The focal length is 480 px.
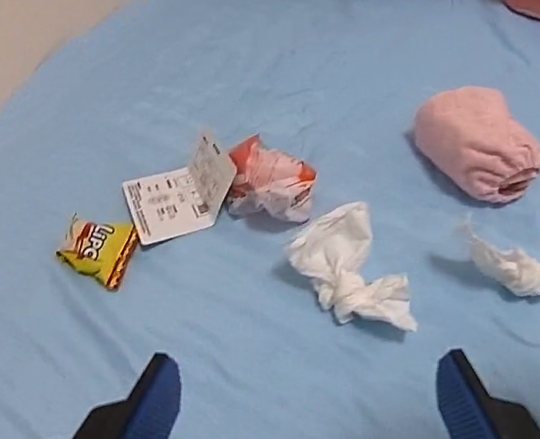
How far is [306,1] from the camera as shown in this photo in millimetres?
731

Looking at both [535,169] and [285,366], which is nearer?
[285,366]

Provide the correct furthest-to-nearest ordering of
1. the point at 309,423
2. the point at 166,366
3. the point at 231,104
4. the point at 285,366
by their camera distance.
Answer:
the point at 231,104, the point at 285,366, the point at 309,423, the point at 166,366

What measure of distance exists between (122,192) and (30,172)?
138 mm

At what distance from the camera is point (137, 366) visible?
0.35 m

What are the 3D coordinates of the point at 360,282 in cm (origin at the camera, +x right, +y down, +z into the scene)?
(7.0, 4.8, 35.8)

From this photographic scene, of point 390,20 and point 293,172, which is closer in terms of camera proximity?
point 293,172

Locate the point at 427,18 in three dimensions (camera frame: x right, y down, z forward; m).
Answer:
(0.248, -0.328, 0.682)

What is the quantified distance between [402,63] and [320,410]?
18.28 inches

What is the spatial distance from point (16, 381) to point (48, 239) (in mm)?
150

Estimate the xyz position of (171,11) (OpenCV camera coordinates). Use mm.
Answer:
(-173, -356, 742)

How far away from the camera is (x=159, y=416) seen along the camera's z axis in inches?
3.94

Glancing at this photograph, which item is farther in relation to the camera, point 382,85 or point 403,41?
point 403,41

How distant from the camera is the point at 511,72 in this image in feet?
1.89

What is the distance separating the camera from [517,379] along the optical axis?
0.31 metres

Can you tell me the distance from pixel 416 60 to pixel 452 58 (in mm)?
57

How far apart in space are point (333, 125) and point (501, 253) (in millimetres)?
233

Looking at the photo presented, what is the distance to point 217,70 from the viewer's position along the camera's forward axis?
601 mm

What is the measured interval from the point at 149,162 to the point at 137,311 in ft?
0.59

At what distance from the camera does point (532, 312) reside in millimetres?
347

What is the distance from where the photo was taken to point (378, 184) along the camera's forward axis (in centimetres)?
45.0

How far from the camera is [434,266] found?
1.264 ft

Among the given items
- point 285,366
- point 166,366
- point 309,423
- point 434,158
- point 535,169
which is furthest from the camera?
point 434,158
